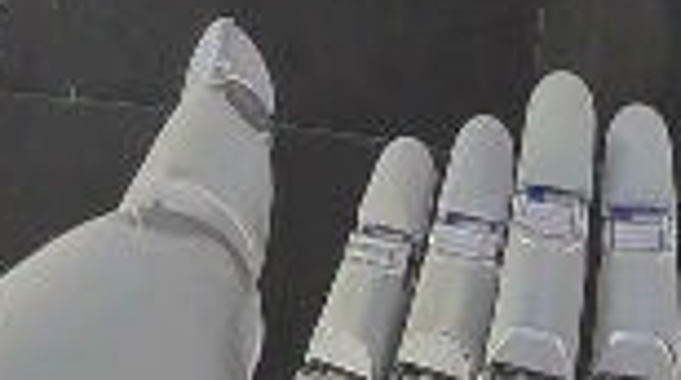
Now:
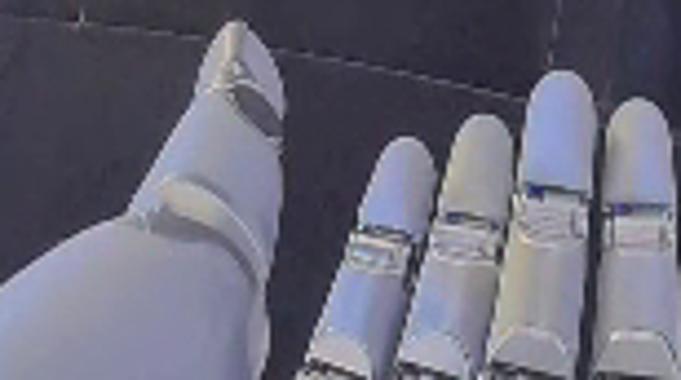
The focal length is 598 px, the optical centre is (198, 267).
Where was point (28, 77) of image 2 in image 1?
[22, 152]
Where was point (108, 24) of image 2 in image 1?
[99, 100]
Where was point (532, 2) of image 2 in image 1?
[511, 64]
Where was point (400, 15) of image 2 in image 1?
[382, 84]
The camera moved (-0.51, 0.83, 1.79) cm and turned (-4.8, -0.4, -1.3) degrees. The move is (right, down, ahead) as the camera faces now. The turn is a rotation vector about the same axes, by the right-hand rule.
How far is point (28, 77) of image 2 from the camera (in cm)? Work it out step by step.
In image 1: (22, 152)
Lens distortion: too large to triangulate
Depth by eye ≈ 103.9 cm
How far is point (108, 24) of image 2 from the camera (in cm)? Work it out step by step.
In image 1: (99, 100)
Lens distortion: too large to triangulate
Depth by eye ≈ 97.6 cm
